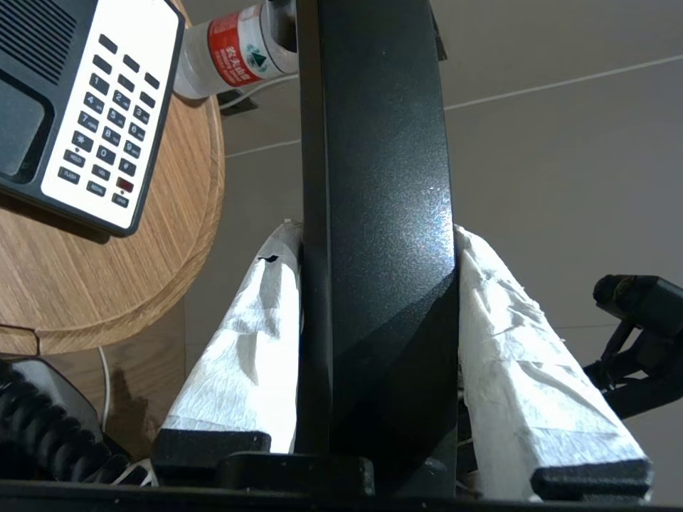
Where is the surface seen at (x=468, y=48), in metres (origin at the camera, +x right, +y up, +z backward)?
(0.235, 0.383, -0.863)

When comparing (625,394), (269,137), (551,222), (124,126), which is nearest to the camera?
(625,394)

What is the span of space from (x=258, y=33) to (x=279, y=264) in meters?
0.385

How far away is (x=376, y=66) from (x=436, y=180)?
1.10 inches

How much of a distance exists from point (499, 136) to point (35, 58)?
0.889 metres

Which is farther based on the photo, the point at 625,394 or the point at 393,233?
the point at 625,394

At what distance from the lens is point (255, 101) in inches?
37.91

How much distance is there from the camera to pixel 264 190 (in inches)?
48.37

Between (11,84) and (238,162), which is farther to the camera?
(238,162)

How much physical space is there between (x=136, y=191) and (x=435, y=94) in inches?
12.42

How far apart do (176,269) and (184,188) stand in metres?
0.088

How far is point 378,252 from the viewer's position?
9.7 centimetres

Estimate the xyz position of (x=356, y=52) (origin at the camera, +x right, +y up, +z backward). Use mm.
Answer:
(3, 44, -100)

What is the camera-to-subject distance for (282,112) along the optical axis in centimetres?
103.2

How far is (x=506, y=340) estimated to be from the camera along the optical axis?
7.8cm

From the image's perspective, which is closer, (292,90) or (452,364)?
(452,364)

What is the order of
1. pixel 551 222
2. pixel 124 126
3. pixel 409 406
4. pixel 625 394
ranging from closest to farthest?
pixel 409 406 → pixel 625 394 → pixel 124 126 → pixel 551 222

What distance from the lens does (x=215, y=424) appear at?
0.064 m

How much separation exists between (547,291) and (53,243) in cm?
85.5

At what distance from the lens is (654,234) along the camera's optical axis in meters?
0.861

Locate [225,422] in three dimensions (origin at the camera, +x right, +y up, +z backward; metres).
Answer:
(-0.016, -0.024, -0.065)

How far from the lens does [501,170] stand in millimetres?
981

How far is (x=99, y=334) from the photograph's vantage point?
35.7 centimetres
